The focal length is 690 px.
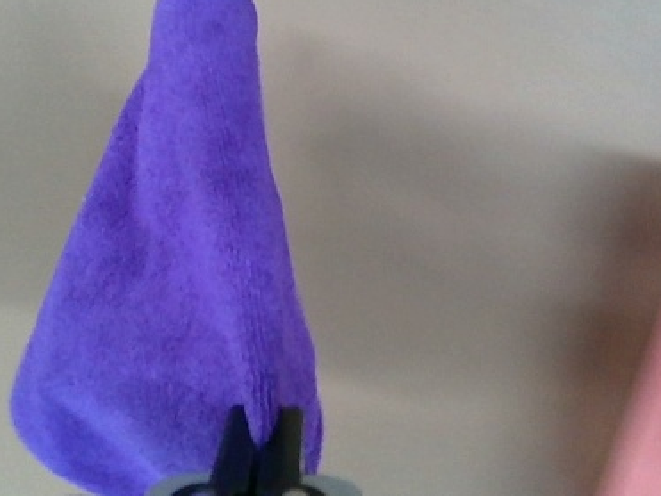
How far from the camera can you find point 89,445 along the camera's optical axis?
0.157m

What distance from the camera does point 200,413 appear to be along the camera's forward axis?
153 mm

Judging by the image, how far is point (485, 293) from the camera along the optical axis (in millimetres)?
421

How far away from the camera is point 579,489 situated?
0.486m

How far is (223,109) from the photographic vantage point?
0.150 metres

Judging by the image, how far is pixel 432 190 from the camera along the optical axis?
39.2 cm

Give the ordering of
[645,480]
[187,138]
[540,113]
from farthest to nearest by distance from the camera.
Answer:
[645,480] > [540,113] > [187,138]

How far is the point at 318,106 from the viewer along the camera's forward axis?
14.50 inches

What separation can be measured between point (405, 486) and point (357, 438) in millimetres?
52

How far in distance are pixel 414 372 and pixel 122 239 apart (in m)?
0.308

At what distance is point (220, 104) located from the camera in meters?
0.150

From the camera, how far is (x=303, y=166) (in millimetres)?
381

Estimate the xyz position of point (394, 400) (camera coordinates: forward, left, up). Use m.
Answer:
(0.447, -0.040, -0.096)

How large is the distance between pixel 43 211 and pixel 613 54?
0.325 metres

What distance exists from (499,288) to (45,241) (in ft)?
0.876

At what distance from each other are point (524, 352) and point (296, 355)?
31.4 centimetres

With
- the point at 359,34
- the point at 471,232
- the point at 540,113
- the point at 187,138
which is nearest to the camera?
the point at 187,138

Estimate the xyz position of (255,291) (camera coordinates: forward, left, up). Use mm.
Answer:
(151, 16, -9)

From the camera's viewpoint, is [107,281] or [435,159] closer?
[107,281]

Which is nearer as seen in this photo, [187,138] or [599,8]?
[187,138]

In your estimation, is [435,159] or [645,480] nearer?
[435,159]

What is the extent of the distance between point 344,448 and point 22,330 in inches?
8.46

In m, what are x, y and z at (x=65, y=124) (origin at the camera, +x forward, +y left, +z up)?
(0.363, 0.143, 0.067)
